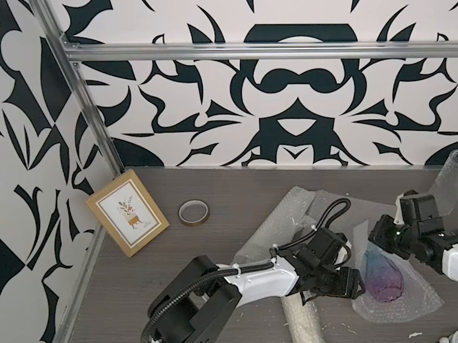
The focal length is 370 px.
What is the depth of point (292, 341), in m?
0.840
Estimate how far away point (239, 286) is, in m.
0.540
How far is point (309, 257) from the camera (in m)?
0.747
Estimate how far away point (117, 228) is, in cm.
97.7
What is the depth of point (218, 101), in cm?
108.2
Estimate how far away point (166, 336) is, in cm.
53.1
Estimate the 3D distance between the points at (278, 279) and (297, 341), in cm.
24.9
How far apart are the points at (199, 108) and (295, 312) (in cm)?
64.3
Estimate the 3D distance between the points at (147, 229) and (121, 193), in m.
0.126
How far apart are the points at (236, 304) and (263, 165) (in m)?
0.789
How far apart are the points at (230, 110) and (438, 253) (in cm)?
72.6
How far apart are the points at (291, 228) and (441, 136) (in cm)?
58.7
